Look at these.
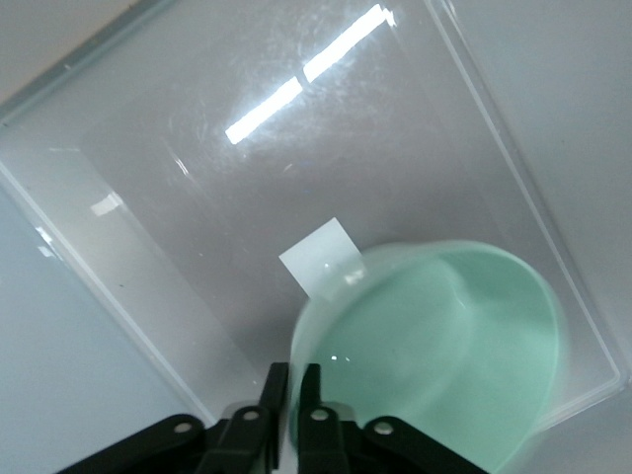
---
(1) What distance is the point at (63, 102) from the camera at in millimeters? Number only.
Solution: 175
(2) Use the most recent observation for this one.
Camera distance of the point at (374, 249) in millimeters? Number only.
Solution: 196
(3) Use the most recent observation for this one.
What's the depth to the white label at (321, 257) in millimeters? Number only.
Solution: 198
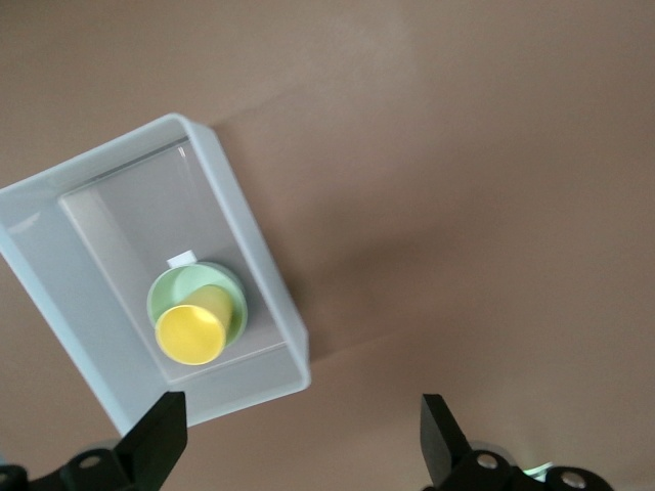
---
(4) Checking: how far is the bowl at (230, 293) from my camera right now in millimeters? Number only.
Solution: 525
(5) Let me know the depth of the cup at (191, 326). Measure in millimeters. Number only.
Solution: 457
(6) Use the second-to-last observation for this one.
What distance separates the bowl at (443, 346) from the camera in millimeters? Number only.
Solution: 204
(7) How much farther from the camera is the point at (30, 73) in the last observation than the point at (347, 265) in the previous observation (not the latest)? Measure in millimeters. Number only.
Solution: 259
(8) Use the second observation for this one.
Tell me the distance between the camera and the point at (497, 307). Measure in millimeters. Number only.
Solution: 535
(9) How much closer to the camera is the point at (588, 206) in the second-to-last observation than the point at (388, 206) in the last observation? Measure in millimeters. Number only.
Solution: 304
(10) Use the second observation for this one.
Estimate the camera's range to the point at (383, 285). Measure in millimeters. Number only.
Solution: 529
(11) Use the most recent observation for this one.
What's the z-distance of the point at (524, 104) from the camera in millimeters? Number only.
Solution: 456
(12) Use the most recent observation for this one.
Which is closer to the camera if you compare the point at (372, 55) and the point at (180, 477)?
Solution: point at (372, 55)
